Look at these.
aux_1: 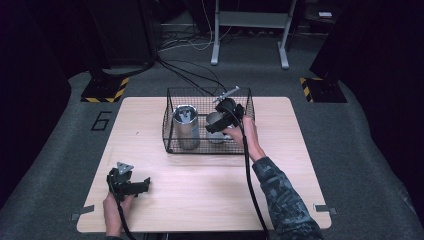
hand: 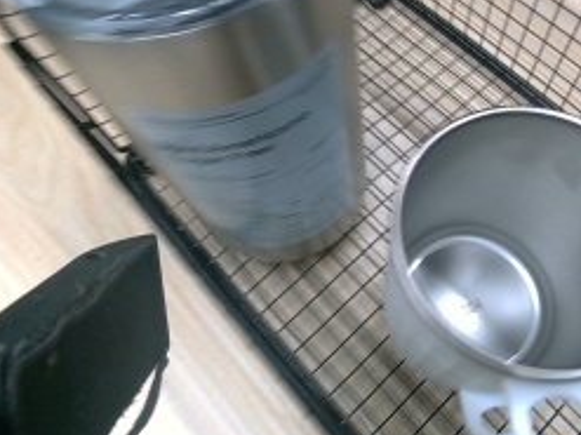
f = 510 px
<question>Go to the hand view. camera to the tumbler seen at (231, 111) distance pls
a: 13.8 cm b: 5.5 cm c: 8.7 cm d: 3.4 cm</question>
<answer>a</answer>
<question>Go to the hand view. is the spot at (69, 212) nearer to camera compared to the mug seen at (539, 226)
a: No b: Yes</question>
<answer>a</answer>
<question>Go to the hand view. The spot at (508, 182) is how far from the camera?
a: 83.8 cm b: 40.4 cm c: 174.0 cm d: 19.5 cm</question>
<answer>d</answer>
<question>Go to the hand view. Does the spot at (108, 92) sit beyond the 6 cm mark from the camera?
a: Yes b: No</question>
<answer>a</answer>
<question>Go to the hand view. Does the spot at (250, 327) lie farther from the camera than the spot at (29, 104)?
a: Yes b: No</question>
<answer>b</answer>
